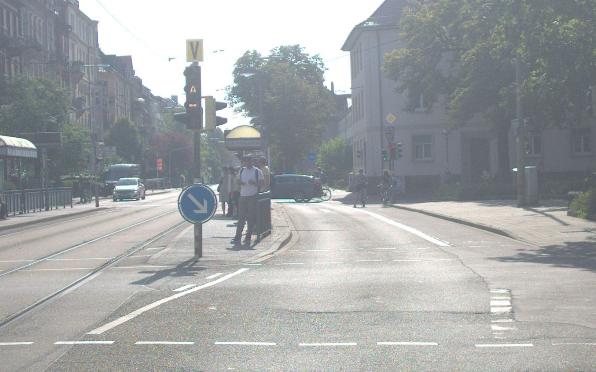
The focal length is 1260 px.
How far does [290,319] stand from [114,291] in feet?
12.1

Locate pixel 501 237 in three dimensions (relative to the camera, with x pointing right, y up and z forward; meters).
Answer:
(4.63, -1.15, 28.57)

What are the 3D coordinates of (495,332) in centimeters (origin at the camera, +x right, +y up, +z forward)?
(185, -136, 1172)

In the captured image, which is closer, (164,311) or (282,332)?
(282,332)

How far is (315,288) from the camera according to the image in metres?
16.1

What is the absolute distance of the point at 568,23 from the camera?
102 feet

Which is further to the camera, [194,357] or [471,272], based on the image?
[471,272]

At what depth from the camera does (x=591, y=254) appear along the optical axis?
2279 centimetres

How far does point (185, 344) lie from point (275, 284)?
6.01m

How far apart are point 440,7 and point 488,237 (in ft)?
130

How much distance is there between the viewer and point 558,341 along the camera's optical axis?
11.0m

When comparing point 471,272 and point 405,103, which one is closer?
point 471,272

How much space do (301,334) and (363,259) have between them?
9.65 metres

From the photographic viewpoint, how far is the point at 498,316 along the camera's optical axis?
515 inches

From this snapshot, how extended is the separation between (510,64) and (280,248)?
32.8 m

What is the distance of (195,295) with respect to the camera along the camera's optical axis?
15226 millimetres

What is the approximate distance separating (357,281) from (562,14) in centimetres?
1527

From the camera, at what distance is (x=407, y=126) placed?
63.9 meters

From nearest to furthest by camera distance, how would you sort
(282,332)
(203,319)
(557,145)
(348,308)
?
(282,332) → (203,319) → (348,308) → (557,145)

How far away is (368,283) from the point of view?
55.0 feet

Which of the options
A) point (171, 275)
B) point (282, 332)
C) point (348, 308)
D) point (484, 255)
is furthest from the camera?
point (484, 255)

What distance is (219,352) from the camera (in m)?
10.3

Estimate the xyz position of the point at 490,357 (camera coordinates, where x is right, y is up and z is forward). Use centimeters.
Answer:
(156, -139, 1017)
